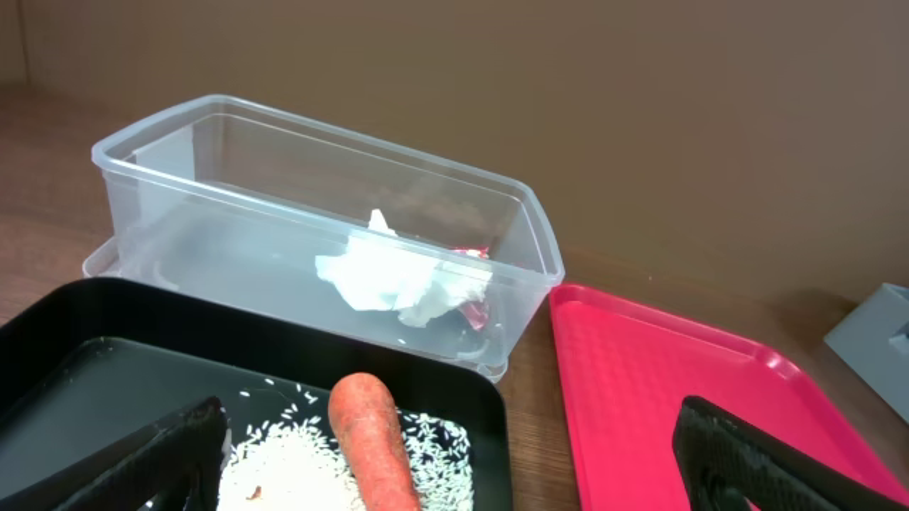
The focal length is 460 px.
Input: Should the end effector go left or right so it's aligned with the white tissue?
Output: Left, that's it.
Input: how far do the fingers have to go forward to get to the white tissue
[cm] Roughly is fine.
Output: 21 cm forward.
